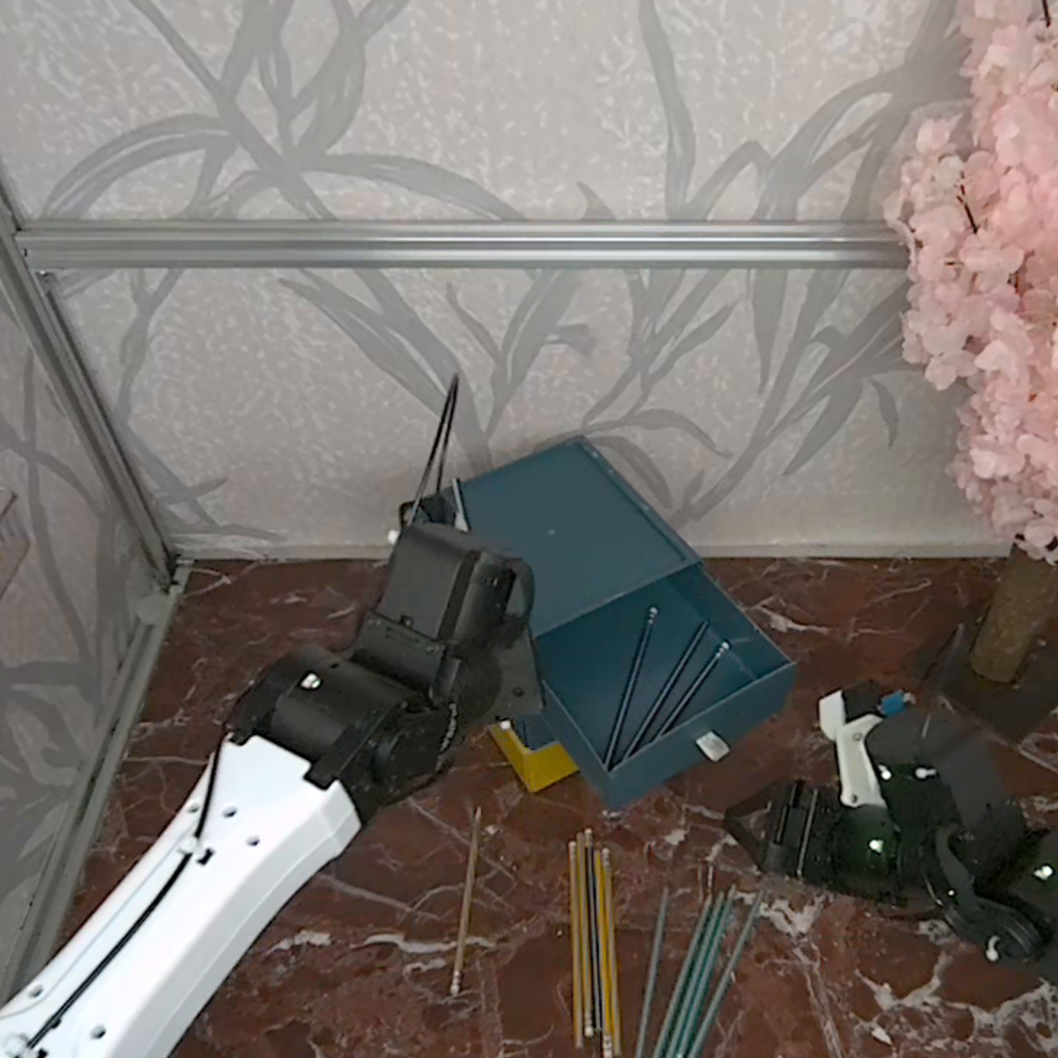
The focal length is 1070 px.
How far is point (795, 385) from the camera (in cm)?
111.2
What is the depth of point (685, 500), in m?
1.22
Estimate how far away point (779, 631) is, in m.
1.17
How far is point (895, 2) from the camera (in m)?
0.84
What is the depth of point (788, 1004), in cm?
90.1
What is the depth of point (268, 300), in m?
1.03
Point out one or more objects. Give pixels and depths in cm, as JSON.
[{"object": "teal pull-out drawer", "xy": [648, 680], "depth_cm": 92.5}]
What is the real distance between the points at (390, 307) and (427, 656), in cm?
59.8
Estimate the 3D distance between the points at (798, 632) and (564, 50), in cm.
60.4
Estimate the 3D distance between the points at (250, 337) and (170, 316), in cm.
7.4
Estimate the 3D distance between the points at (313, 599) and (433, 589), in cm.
69.6
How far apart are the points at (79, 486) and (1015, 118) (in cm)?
93.9
